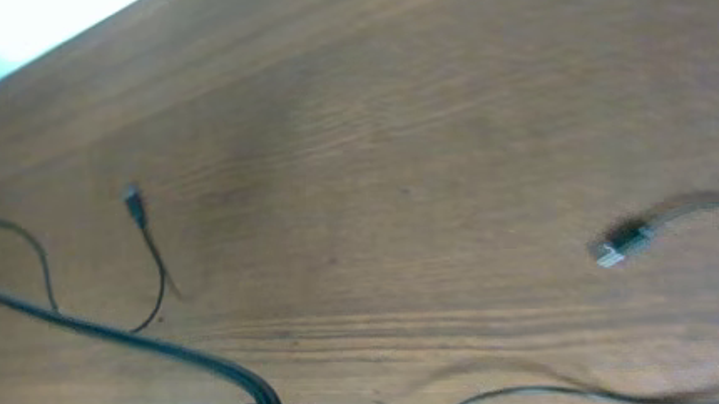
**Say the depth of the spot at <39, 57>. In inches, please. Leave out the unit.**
26.9

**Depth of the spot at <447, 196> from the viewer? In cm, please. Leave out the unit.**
41.5

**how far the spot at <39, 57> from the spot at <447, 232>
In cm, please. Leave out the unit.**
60.2

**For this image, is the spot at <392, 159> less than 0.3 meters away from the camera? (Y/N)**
N

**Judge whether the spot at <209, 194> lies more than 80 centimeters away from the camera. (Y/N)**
N

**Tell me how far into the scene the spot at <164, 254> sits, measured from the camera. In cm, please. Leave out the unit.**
52.7

